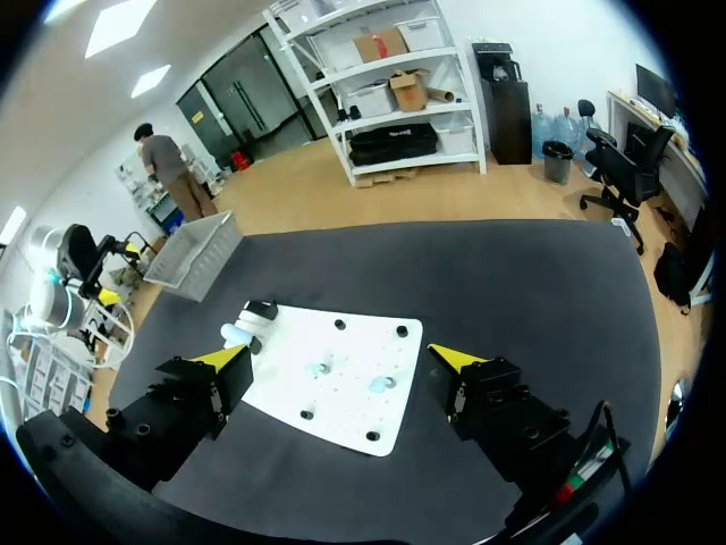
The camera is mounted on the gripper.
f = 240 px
What's the camera's distance to the board located at [342, 414]? I need it in meters.
Answer:
~0.224 meters
What distance separates the case located at [235, 334] from point [474, 83]? I need it in meters.
Answer:
~2.240 meters
Distance of point [480, 375] from camera < 0.1 meters?
Answer:
yep
What's the length of the vector from point [520, 351] to the earbuds located at [380, 387]? I need it in meters.
Answer:
~0.157 meters
I need to know if the stand located at [262, 310] is closer than 0.16 meters to the camera.
Answer:
nope
